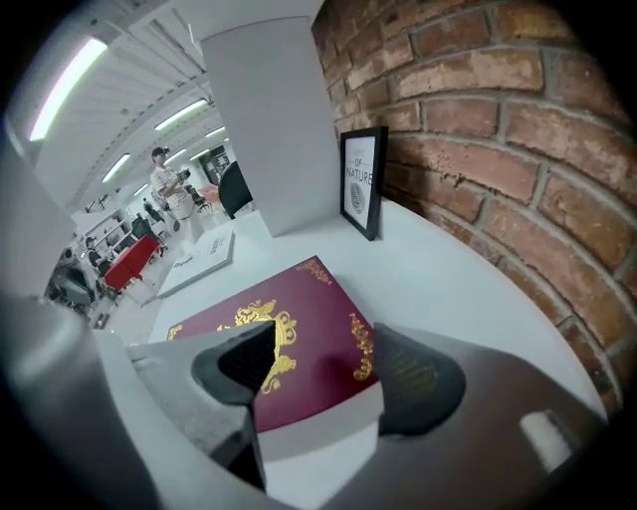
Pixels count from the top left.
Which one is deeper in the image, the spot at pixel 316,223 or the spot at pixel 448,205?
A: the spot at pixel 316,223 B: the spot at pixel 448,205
A: the spot at pixel 316,223
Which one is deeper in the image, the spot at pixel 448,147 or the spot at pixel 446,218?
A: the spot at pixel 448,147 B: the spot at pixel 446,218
B: the spot at pixel 446,218
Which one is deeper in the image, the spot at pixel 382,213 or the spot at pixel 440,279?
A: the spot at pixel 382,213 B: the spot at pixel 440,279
A: the spot at pixel 382,213
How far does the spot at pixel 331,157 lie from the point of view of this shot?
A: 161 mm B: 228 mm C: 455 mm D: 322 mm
D: 322 mm
